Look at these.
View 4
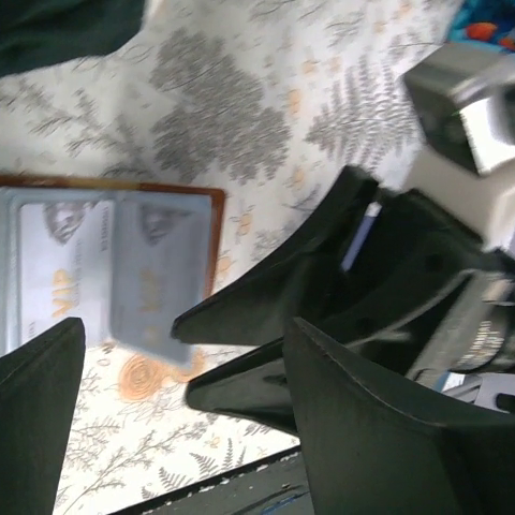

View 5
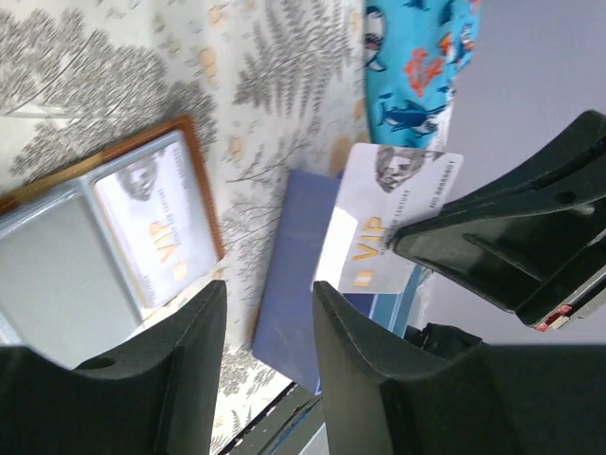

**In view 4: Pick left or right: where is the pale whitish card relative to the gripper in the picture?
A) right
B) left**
B

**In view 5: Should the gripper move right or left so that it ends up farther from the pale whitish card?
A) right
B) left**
B

